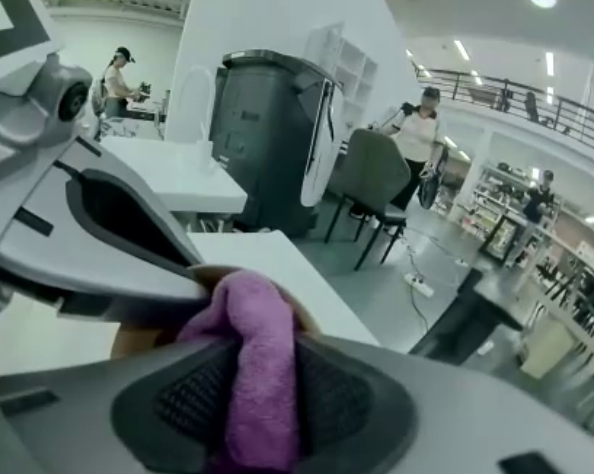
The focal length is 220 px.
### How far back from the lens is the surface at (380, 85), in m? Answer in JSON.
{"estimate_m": 2.471}

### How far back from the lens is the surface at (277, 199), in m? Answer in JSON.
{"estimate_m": 1.162}

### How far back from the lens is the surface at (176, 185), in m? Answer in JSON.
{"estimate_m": 0.478}

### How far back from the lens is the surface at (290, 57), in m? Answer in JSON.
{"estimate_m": 0.796}

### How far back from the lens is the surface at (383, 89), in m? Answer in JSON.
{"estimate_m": 2.545}

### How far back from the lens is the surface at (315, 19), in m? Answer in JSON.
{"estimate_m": 1.600}

